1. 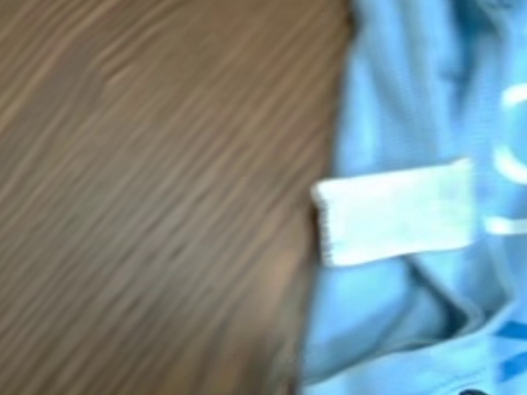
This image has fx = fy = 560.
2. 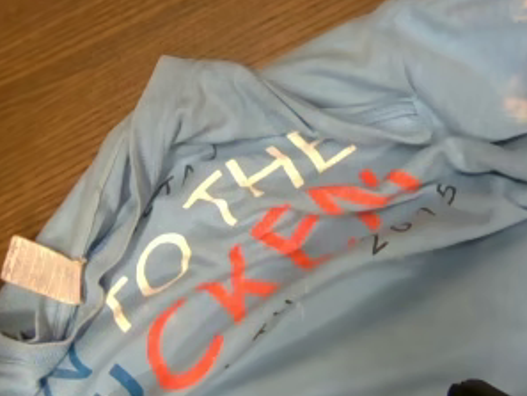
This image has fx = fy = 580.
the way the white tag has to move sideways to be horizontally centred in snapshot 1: left.
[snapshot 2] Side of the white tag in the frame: left.
